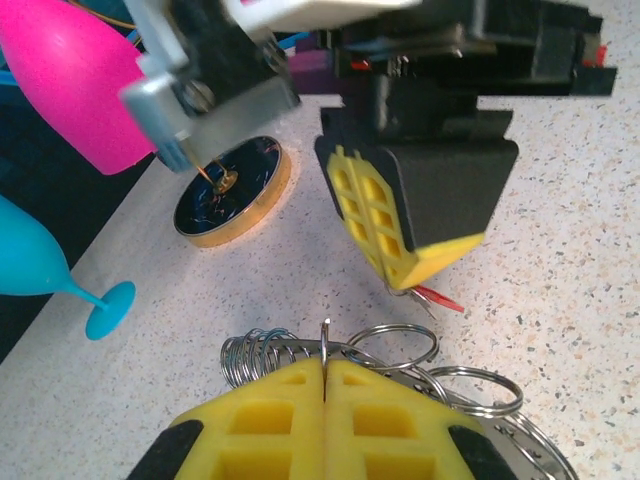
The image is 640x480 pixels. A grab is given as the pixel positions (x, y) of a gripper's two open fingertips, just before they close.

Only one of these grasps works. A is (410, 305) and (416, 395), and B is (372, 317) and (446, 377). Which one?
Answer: B

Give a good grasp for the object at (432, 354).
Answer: [[361, 340], [456, 342]]

